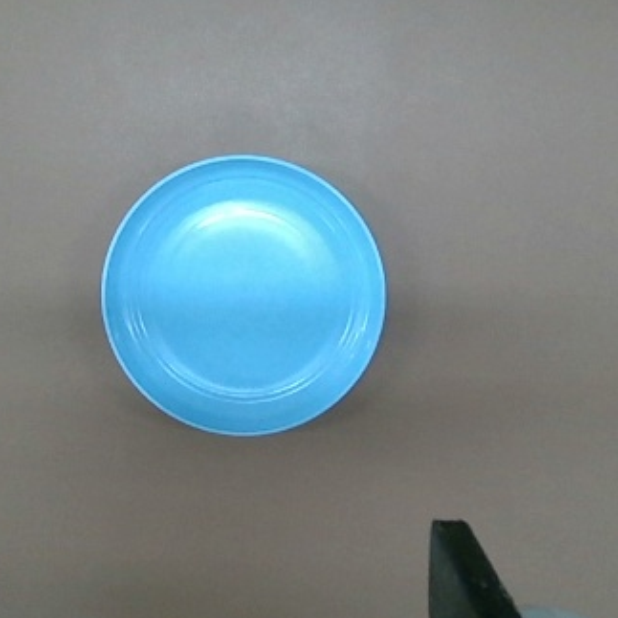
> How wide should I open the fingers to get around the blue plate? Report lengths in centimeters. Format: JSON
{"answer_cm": 19.7}
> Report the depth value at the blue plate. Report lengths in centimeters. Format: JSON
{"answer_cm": 53.3}
